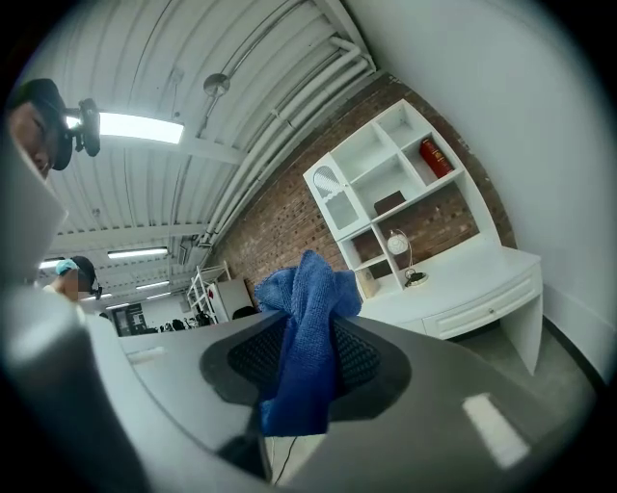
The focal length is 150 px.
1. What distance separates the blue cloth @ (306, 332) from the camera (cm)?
9.8 cm
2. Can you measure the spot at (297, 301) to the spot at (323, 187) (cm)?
114.3 cm
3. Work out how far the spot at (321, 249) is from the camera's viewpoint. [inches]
62.3 in
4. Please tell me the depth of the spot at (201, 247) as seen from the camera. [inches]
120.8 in
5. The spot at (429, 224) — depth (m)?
0.957 m
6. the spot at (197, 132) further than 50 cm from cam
yep
